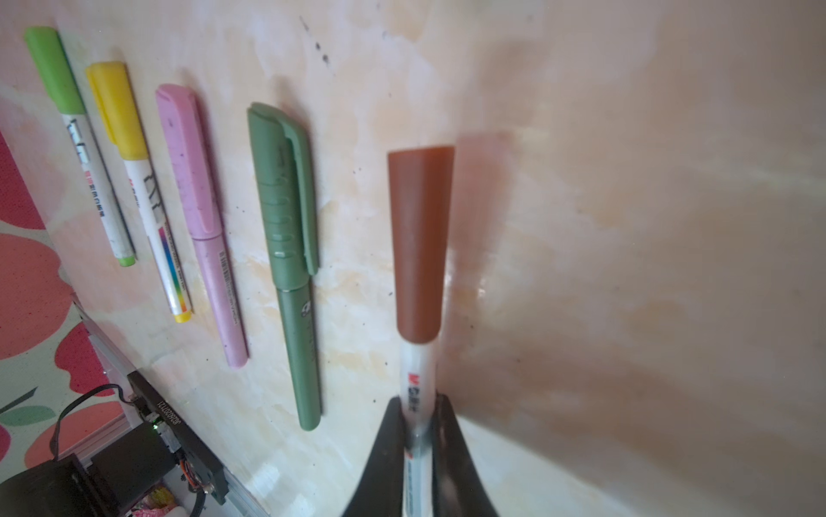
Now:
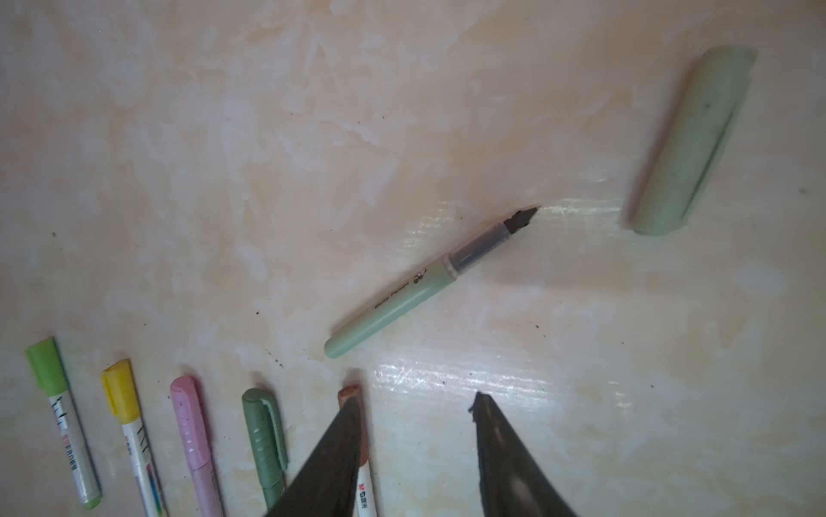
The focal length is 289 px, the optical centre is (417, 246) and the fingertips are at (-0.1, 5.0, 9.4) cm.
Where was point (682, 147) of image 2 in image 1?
out of view
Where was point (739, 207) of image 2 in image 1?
out of view
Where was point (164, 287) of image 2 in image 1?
out of view
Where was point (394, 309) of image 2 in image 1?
out of view
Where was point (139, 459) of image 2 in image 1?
[148, 216]
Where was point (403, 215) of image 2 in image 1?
out of view
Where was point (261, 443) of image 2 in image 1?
[280, 227]
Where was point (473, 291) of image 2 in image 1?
out of view
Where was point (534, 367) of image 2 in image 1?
out of view
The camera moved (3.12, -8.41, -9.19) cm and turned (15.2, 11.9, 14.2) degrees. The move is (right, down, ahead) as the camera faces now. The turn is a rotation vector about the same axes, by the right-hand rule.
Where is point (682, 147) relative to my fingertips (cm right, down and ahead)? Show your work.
Same point in image 1: out of view, so can't triangulate
Depth by eye ≈ 9.9 cm
Right of the camera ≈ 9.1 cm
Down from the camera ≈ -3.2 cm
From the fingertips = (right, down, depth) - fingertips = (9.1, -3.2, 9.9) - (-0.1, 5.0, 9.4) = (9.2, -8.2, 0.5) cm
Is that point where the fingertips would close? no
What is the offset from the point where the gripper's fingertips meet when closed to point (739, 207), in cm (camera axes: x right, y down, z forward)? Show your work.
Same point in image 1: out of view, so can't triangulate
Depth by eye ≈ 10.4 cm
Right of the camera = (x - centre x) × depth / focal length = (739 - 417) × 10.4 / 289 = 11.6 cm
Down from the camera = (y - centre y) × depth / focal length = (207 - 246) × 10.4 / 289 = -1.4 cm
From the fingertips = (right, down, depth) - fingertips = (11.6, -1.4, 10.4) - (-0.1, 5.0, 9.4) = (11.7, -6.4, 1.0) cm
Is that point where the fingertips would close? no
